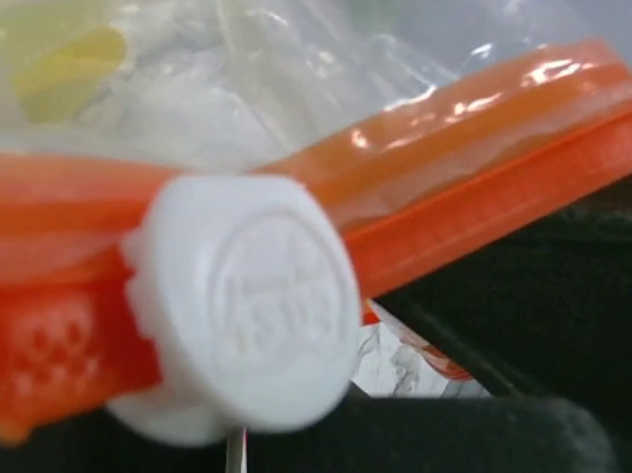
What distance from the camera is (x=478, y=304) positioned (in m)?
0.070

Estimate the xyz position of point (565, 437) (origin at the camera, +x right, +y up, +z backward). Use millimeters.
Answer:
(14, -11, -33)

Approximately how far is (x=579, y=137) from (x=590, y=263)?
0.047 ft

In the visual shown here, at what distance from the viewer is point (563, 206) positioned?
0.203 feet

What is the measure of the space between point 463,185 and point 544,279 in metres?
0.014

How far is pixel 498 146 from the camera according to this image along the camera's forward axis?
0.066 metres

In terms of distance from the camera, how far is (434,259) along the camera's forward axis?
0.064 m

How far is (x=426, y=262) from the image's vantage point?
6.4cm

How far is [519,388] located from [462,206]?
0.093 feet

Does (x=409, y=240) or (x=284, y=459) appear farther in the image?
(x=409, y=240)

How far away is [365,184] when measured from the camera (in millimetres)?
66

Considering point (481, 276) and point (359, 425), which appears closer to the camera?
point (359, 425)

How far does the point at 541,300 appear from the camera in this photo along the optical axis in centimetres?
6.8

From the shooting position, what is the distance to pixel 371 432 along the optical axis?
33 millimetres

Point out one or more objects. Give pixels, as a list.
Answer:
- zip-top bag (231, 25)
- white slider (246, 301)

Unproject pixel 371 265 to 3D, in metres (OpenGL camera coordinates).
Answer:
(0.006, -0.003, -0.064)
